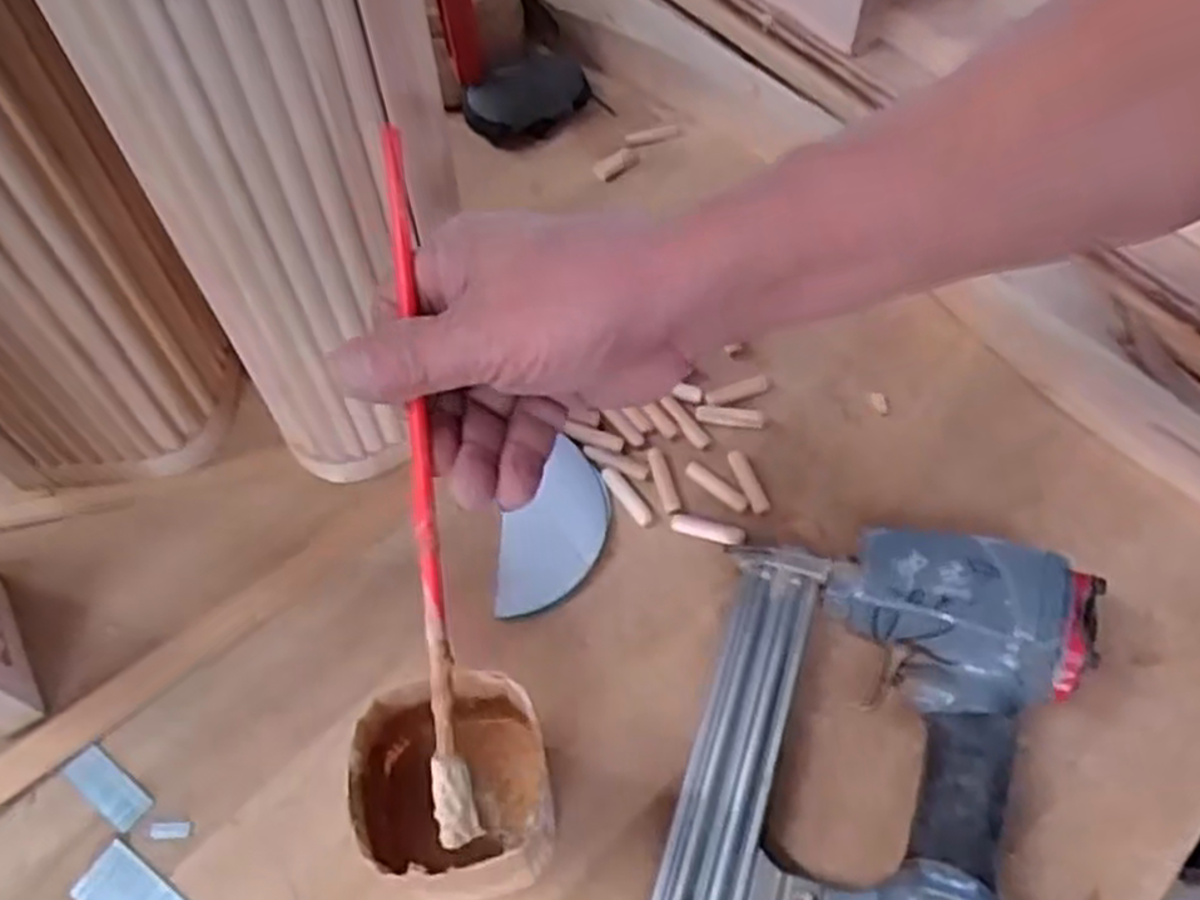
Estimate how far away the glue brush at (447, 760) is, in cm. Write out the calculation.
Opposite edges: (383, 133), (465, 848)
Real span across the view ≈ 25.4 cm
Span in pixels = √((465 - 383)² + (848 - 133)²) = 720 px
Focal length ≈ 960 px
Distance from the camera = focal length · real span / span in pixels = 960 · 25.4 / 720 = 33.9 cm
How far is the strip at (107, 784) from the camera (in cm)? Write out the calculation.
Opposite edges: (76, 755), (140, 819)
Real span across the view ≈ 4.4 cm
Span in pixels = √((140 - 76)² + (819 - 755)²) = 91 px
Distance from the camera = focal length · real span / span in pixels = 960 · 4.4 / 91 = 46.4 cm
